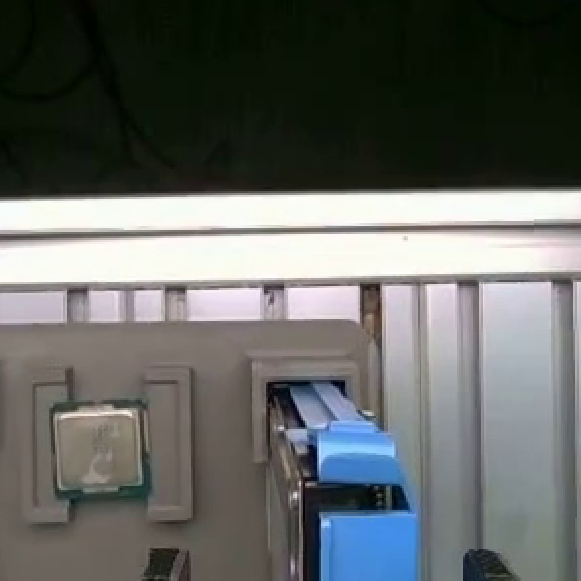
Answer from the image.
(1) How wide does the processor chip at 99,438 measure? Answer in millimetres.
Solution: 34mm
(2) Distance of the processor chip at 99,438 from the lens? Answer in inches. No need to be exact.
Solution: 12in
